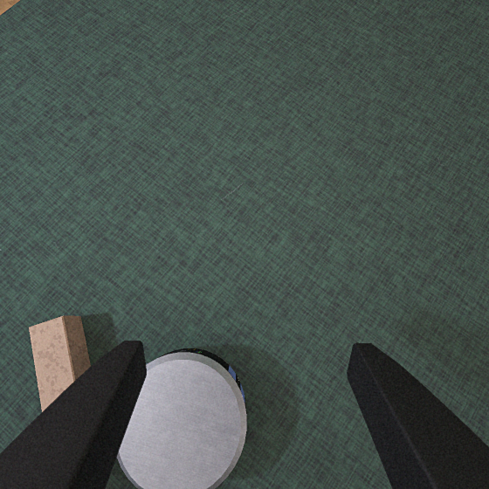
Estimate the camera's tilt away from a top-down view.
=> 14°
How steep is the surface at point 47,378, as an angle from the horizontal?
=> 0°
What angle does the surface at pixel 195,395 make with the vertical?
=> 90°
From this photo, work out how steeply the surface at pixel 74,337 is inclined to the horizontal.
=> 90°
